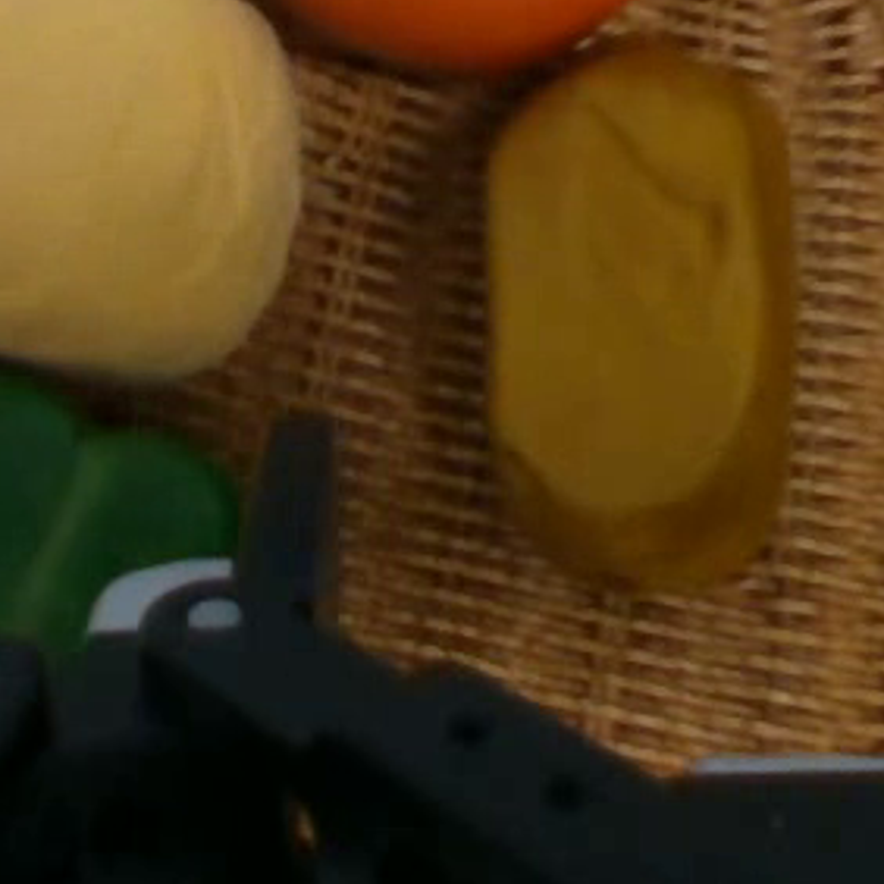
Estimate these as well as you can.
- Grasp planning: width of the potato at (x=637, y=180) in meters? Just the number.
= 0.048
- I'm curious how long the potato at (x=637, y=180) is. (in meters) Just the number.
= 0.088
- Between the pale yellow round fruit at (x=51, y=117) and the potato at (x=637, y=180), how far is it in meters? Just the number.
= 0.090
